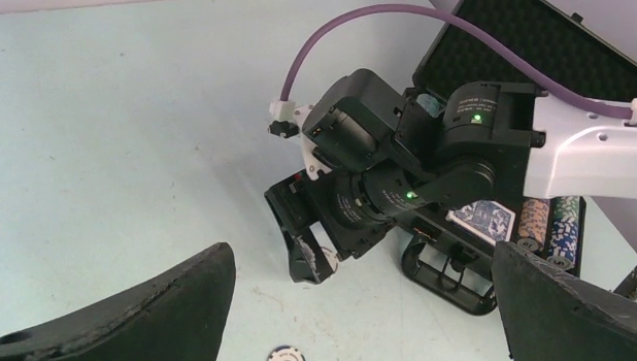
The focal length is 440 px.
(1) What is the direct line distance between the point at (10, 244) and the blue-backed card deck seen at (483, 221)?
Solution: 0.509 meters
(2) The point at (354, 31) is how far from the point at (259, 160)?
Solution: 0.331 meters
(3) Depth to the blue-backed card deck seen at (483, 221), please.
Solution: 0.551 meters
